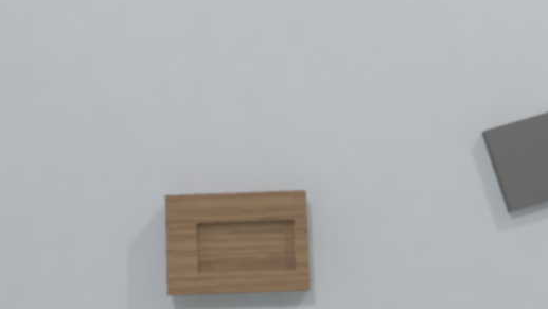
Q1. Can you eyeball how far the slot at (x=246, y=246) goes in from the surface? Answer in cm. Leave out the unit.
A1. 0.5

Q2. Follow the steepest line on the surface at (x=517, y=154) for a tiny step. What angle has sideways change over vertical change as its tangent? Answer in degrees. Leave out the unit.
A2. 90

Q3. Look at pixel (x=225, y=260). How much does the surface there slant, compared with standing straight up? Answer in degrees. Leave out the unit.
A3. 90

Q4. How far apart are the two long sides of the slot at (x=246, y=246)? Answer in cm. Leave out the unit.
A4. 3.0

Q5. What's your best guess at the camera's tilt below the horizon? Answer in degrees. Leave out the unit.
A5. 81

